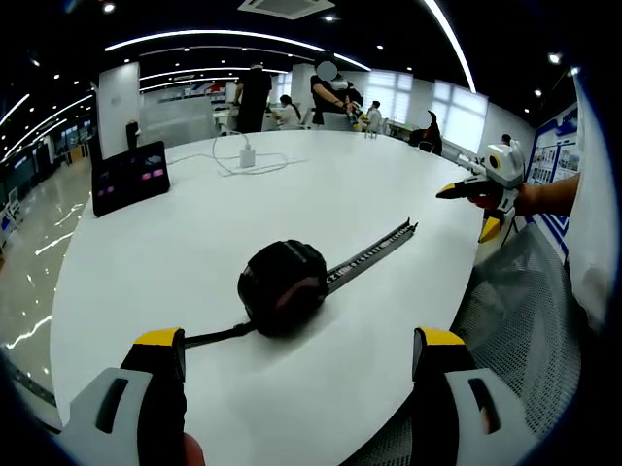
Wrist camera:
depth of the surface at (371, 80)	4755 mm
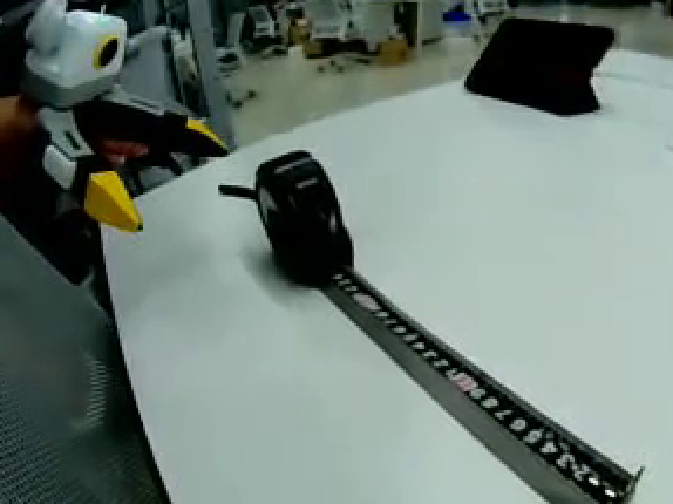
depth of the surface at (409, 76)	3650 mm
